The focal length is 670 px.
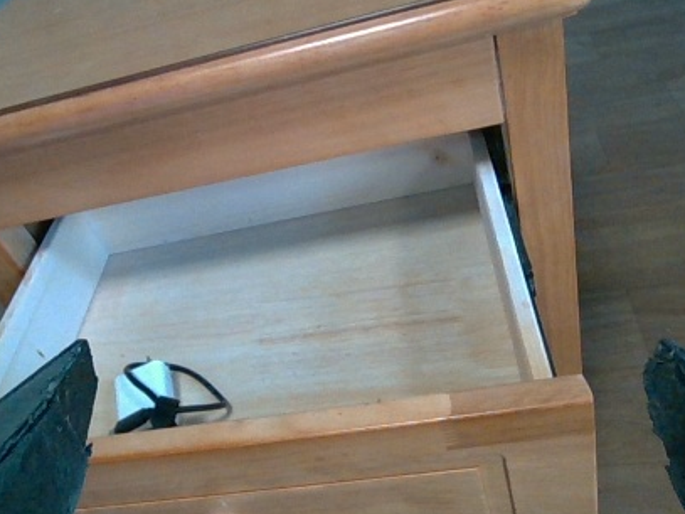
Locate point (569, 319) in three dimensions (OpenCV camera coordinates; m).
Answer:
(0.177, 0.048, 0.540)

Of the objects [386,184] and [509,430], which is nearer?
[509,430]

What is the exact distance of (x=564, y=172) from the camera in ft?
1.440

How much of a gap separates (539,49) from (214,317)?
0.295 m

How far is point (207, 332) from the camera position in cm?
49.8

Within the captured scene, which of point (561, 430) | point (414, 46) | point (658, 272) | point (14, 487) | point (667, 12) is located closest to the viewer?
point (14, 487)

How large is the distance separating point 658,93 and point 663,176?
0.198 m

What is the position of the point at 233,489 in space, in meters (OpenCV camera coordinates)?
(-0.052, 0.110, 0.322)

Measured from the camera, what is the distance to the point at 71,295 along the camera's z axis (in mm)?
533

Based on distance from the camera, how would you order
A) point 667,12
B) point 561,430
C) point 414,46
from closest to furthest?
point 561,430 < point 414,46 < point 667,12

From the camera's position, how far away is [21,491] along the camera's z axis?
7.8 centimetres

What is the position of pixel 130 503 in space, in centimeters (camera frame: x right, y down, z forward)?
(-10.6, 12.2, 33.7)

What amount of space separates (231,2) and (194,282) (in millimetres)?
223

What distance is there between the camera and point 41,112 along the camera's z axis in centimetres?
39.9

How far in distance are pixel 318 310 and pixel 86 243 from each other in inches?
8.89

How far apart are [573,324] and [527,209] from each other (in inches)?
5.16

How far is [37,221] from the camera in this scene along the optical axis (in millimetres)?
522

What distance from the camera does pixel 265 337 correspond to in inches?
18.87

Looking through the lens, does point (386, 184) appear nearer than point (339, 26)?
No

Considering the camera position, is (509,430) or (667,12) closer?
(509,430)

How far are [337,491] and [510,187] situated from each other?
9.41 inches

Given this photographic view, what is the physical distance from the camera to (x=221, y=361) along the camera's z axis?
1.558ft

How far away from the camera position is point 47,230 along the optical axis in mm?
539
